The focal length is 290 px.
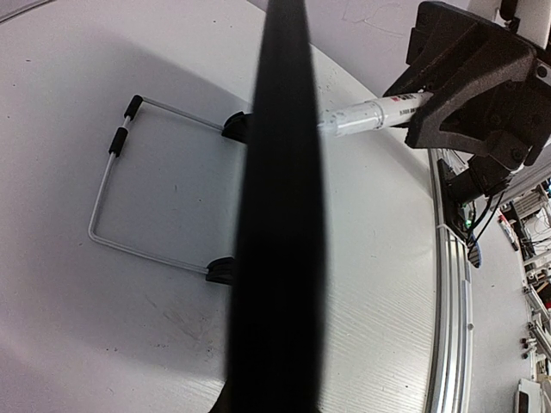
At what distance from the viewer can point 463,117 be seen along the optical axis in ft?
0.41

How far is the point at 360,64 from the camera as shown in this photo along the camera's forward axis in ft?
1.93

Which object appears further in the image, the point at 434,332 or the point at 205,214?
the point at 434,332

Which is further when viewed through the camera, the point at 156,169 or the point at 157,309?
the point at 156,169

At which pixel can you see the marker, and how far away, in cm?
[370, 114], 8.4 cm

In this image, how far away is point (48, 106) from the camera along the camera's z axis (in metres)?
0.21

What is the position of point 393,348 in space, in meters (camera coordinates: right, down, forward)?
(0.142, 0.168, 0.284)

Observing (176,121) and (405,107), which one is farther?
(176,121)

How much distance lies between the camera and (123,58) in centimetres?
28.9

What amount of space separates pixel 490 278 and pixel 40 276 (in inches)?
28.88

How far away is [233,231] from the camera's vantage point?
10.21 inches

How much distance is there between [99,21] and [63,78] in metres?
0.13

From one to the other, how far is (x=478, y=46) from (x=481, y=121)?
0.131 ft

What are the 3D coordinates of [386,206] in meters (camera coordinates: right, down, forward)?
(0.173, 0.007, 0.403)

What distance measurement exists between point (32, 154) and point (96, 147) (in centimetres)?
6.0

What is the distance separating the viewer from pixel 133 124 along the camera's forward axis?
0.26 meters

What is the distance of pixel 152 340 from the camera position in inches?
7.10

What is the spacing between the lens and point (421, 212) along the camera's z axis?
45.4 cm
